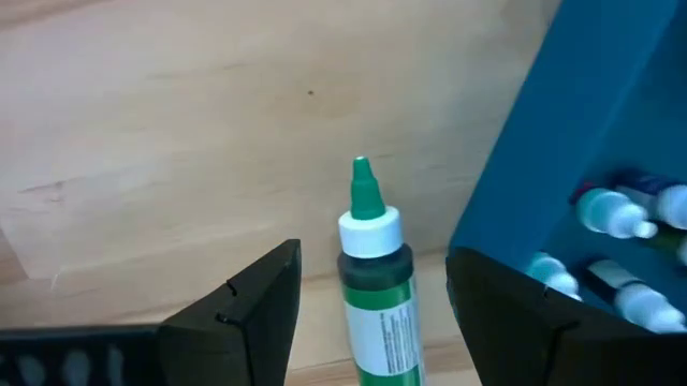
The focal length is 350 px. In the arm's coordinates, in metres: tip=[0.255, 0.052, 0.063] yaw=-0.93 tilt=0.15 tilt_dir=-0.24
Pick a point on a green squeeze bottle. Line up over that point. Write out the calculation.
Green squeeze bottle: pixel (376, 257)
Where the gripper would land: (361, 220)
Gap right in the picture ≈ 0.006 m
Gap up in the picture ≈ -0.016 m
Picture right, in the arm's axes = (cos(yaw), sin(yaw)) = (cos(-0.93), sin(-0.93)) = (0.598, -0.802)
Picture up, in the arm's axes = (-sin(yaw), cos(yaw)) = (0.802, 0.598)
Move = gap right × picture right + gap up × picture up = 0.006 × (0.598, -0.802) + (-0.016) × (0.802, 0.598) = (-0.009, -0.014) m
Target = tip + move = (0.255, 0.052) + (-0.009, -0.014) = (0.246, 0.038) m
Distance to move = √((-0.009)² + (-0.014)²) = 0.017 m
Lined up already (within 0.02 m)? 0.017 < 0.02, so yes
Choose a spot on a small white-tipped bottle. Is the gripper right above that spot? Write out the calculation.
Small white-tipped bottle: pixel (612, 216)
Where the gripper would land: (361, 220)
Gap right in the picture ≈ 0.097 m
Gap up in the picture ≈ 0.004 m
Picture right, in the arm's axes = (cos(yaw), sin(yaw)) = (cos(-0.93), sin(-0.93)) = (0.598, -0.802)
Picture up, in the arm's axes = (-sin(yaw), cos(yaw)) = (0.802, 0.598)
Move = gap right × picture right + gap up × picture up = 0.097 × (0.598, -0.802) + 0.004 × (0.802, 0.598) = (0.061, -0.075) m
Target = tip + move = (0.255, 0.052) + (0.061, -0.075) = (0.316, -0.023) m
Distance to move = √(0.061² + (-0.075)²) = 0.097 m
Lined up (within 0.02 m)? 0.097 ≥ 0.02, so no
